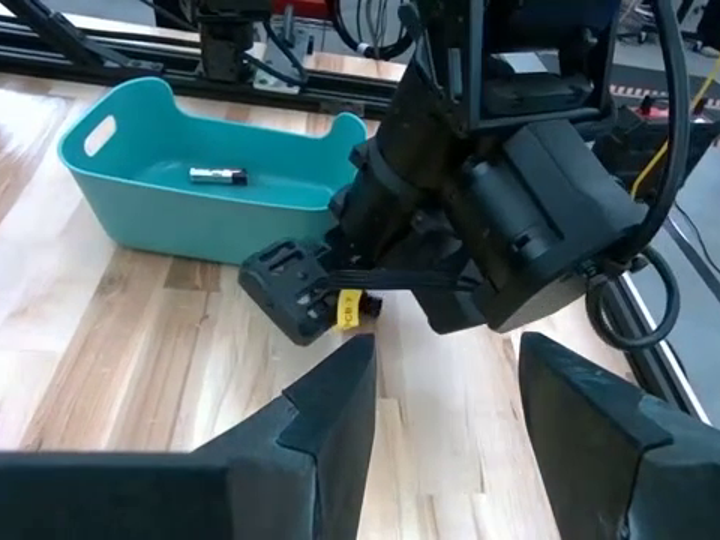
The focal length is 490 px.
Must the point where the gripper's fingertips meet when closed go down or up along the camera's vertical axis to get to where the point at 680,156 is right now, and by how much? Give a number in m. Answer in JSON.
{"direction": "up", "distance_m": 0.058}

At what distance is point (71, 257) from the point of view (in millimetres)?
374

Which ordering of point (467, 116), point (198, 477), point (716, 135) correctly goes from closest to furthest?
point (198, 477)
point (467, 116)
point (716, 135)

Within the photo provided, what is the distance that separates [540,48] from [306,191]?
299mm

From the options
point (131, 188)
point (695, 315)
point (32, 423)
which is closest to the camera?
point (32, 423)

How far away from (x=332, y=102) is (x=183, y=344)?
1.133 ft

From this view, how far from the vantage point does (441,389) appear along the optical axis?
33.0 cm

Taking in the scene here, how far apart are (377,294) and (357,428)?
0.297 m

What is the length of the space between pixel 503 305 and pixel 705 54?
4623mm

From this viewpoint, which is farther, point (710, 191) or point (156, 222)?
point (710, 191)

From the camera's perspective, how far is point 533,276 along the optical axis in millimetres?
178

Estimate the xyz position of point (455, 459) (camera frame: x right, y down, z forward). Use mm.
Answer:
(59, 117, 295)

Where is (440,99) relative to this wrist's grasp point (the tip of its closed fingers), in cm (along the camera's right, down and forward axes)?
(1.3, -8.7, 8.4)

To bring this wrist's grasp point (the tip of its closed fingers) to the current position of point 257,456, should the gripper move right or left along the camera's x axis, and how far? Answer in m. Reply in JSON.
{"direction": "left", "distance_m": 0.032}

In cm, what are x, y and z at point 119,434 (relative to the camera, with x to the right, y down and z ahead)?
(-13.5, 9.3, 28.5)

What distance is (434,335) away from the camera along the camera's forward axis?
0.362 metres

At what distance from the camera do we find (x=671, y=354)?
1.167ft

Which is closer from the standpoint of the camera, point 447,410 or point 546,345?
point 546,345

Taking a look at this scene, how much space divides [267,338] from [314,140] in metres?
0.190

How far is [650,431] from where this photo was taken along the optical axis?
6.0 cm

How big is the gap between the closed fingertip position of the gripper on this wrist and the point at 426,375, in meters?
0.236

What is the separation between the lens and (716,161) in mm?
2512

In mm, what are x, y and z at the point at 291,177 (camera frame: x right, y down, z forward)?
(-62, -86, 461)

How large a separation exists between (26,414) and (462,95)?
29.0cm

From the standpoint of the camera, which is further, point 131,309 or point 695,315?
point 695,315

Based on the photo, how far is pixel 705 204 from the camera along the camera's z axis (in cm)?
218.6

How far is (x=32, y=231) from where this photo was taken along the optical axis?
15.27 inches
